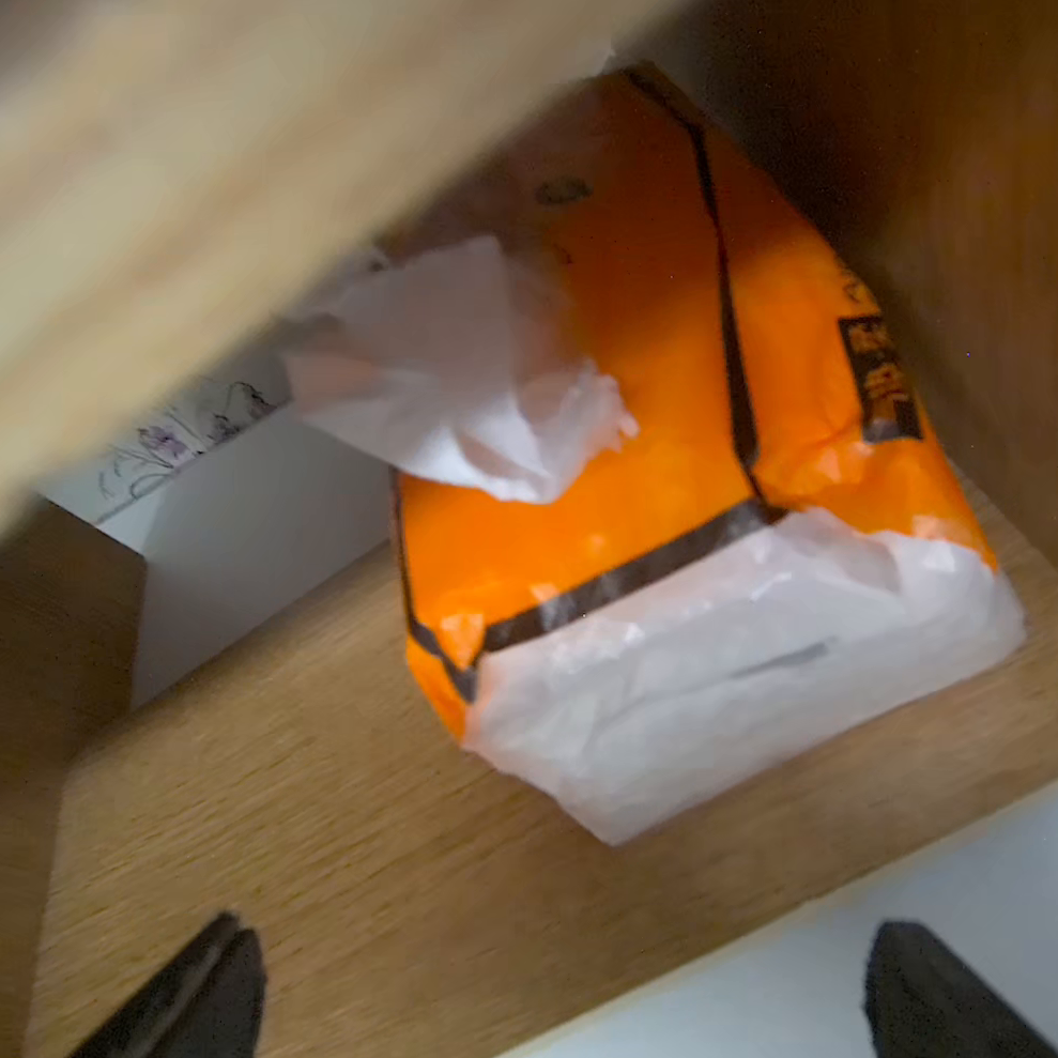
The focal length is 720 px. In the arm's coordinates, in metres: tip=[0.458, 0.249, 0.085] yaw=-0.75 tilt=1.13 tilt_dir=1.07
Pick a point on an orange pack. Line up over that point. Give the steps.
Orange pack: pixel (717, 306)
Spot straight below the gripper: (718, 1008)
Error right in the picture ≈ 0.038 m
Error up in the picture ≈ 0.091 m
Picture right, in the arm's axes = (cos(yaw), sin(yaw)) = (cos(-0.75), sin(-0.75)) = (0.732, -0.682)
Picture up, in the arm's axes = (-sin(yaw), cos(yaw)) = (0.682, 0.732)
Move = error right * picture right + error up * picture up = 0.038 * (0.732, -0.682) + 0.091 * (0.682, 0.732) = (0.090, 0.041) m
Target = tip + move = (0.458, 0.249) + (0.090, 0.041) = (0.548, 0.290) m
Length of the move = sqrt(0.090^2 + 0.041^2) = 0.099 m
Lined up before the move (within 0.02 m)? 0.099 >= 0.02, so no
